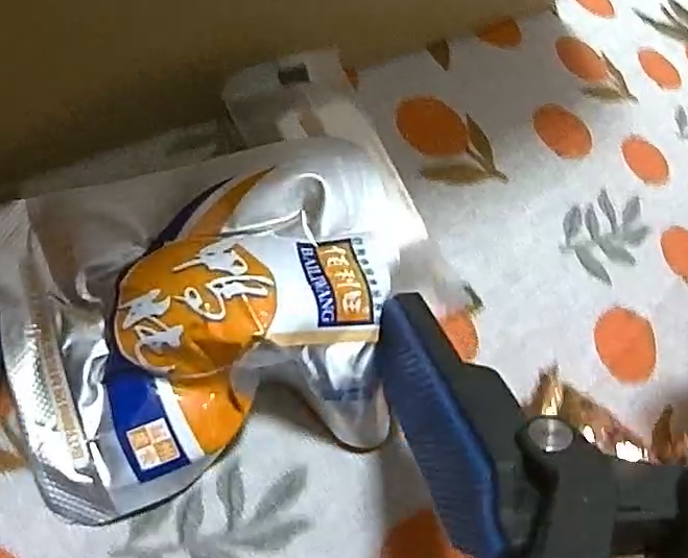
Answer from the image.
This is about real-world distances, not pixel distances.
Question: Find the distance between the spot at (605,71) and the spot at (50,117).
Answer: 17.7cm

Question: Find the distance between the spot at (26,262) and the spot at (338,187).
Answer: 6.3cm

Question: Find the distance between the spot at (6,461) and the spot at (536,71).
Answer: 17.8cm

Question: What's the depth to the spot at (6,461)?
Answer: 10.3cm

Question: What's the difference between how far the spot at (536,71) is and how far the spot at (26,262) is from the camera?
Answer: 7.9cm

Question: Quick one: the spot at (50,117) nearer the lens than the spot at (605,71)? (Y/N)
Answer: Y

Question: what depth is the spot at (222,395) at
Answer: 11.0cm

